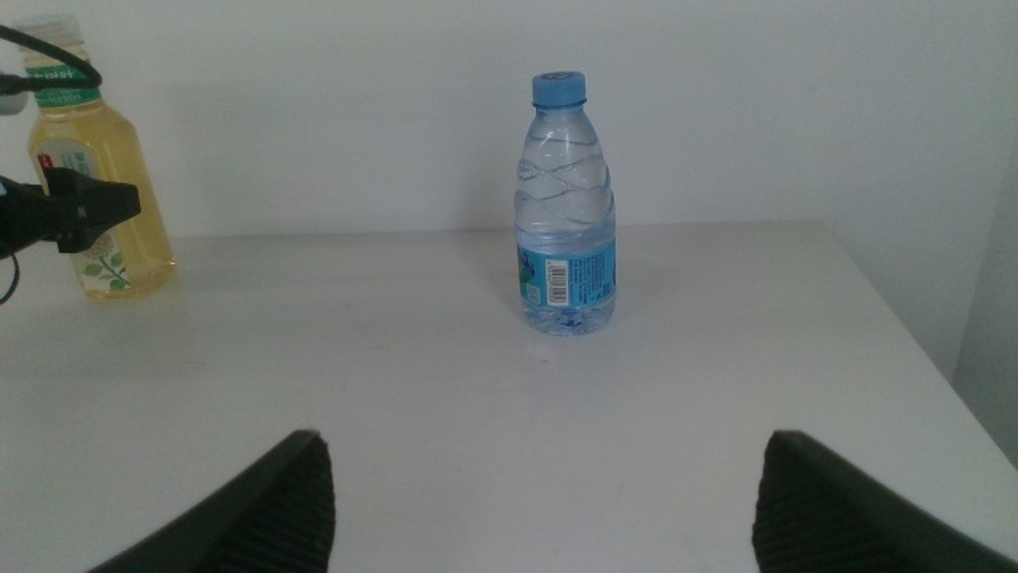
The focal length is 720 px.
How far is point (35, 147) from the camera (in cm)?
51.4
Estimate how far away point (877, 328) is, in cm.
47.7
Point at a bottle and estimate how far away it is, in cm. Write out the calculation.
Pixel: (563, 180)
Edges: (565, 72), (565, 335)
Span in pixels = 335 − 72 = 263 px
Physical span ≈ 17.0 cm
Distance from the camera = focal length × physical span / span in pixels = 720 × 17.0 / 263 = 46.5 cm
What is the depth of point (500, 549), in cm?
32.8
